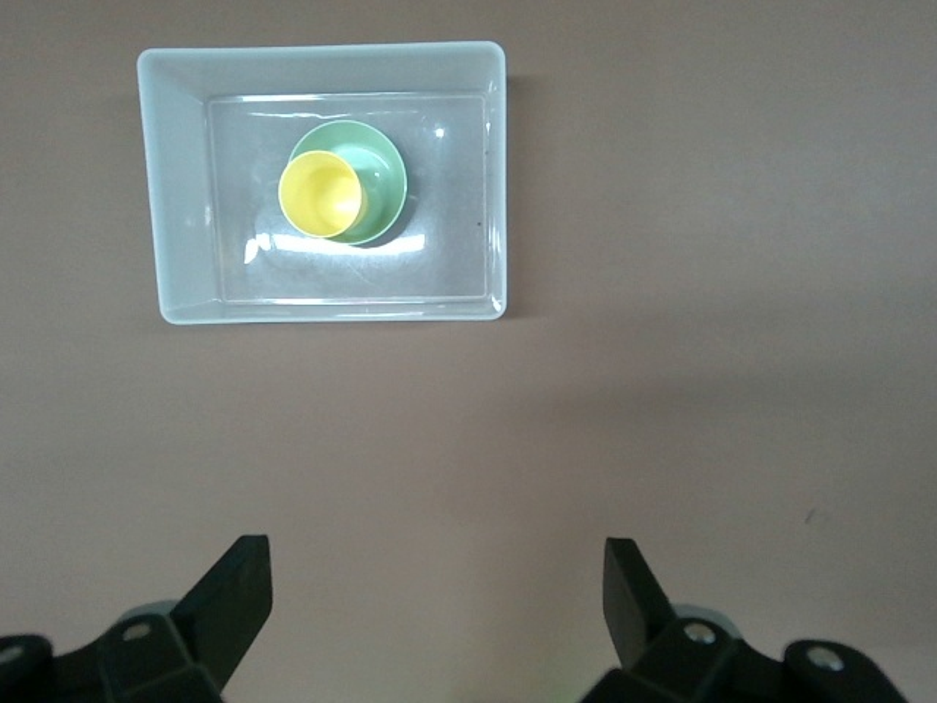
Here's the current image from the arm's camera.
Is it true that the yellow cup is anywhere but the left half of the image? No.
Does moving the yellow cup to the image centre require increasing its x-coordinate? Yes.
